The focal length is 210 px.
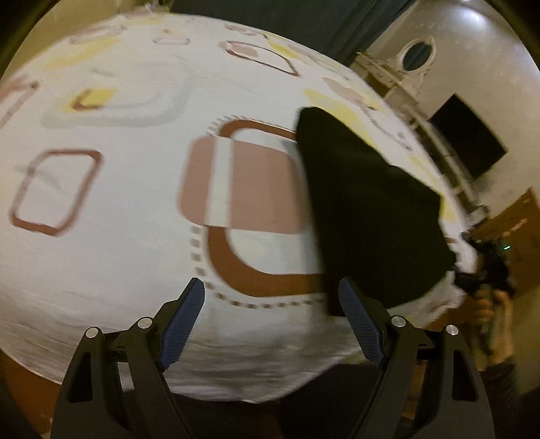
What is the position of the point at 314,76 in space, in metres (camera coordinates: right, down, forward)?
(0.146, -0.508, 0.568)

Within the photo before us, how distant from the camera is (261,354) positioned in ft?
0.428

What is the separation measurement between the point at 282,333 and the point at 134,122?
0.267m

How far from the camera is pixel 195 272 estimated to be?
14.1cm

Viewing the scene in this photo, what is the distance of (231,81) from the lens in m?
0.309

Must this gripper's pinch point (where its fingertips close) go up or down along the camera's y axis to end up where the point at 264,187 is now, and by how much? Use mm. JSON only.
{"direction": "up", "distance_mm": 73}

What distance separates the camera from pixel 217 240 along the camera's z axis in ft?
0.527

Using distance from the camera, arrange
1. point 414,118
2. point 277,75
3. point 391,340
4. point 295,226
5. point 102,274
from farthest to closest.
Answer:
point 414,118
point 277,75
point 295,226
point 102,274
point 391,340

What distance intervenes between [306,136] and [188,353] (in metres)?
0.242

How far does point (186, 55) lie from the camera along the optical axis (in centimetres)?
31.9

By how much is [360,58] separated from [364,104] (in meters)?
2.403

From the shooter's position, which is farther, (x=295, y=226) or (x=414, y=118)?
(x=414, y=118)

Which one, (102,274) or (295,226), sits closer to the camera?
(102,274)

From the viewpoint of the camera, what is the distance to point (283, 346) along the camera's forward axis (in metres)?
0.140

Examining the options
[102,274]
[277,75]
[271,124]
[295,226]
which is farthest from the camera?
[277,75]

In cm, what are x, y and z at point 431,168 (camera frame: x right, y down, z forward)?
(70.6, -24.9, 69.4)

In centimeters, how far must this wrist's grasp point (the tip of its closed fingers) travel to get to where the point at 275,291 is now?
3.5

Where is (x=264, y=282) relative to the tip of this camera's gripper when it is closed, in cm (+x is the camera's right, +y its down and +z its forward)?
(-0.6, 1.1, 2.9)

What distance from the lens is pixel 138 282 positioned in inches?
4.66

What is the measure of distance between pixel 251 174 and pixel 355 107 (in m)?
0.545

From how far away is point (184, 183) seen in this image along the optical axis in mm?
172

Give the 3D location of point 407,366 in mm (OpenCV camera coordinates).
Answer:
(44, 46, 45)

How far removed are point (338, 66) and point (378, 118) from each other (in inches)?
32.77

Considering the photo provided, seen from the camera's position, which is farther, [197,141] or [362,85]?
[362,85]

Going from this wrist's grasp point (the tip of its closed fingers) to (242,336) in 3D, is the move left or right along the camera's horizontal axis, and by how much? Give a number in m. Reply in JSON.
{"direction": "left", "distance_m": 0.021}

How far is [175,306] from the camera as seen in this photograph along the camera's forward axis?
0.081 metres

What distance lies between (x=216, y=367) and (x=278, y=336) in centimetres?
5.3
